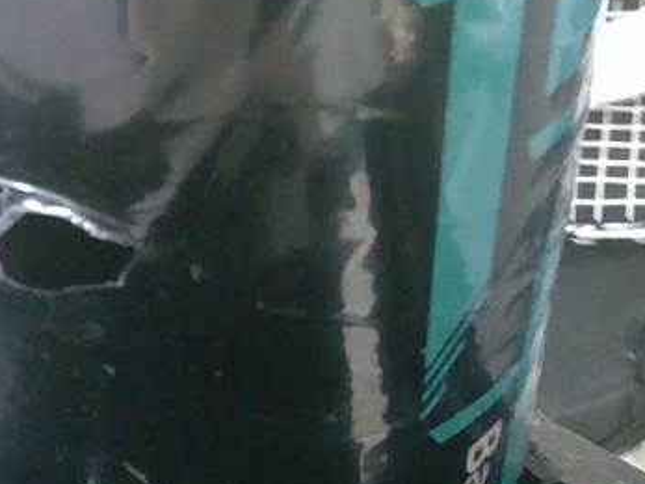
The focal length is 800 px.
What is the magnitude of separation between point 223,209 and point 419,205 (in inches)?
0.58

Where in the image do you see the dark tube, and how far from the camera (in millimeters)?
(264, 291), 61 millimeters

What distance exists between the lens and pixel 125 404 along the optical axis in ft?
0.215

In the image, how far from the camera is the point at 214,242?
0.059 meters

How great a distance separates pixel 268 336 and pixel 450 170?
0.019 m

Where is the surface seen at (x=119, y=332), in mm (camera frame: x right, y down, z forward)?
(-16, 7, 62)

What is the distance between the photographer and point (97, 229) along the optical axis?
5.9 centimetres

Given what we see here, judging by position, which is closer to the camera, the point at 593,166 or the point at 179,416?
the point at 179,416

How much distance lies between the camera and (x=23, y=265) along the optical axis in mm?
61

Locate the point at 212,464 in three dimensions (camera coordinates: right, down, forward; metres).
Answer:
(-0.009, 0.019, 0.068)

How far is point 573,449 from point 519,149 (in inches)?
1.98

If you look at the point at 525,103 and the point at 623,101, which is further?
the point at 623,101

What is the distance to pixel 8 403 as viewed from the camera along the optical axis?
70 mm

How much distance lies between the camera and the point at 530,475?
3.62 inches

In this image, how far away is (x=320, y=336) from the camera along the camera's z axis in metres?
0.064

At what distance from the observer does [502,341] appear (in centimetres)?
7.4

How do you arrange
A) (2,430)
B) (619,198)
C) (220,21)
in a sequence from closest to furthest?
(220,21), (2,430), (619,198)
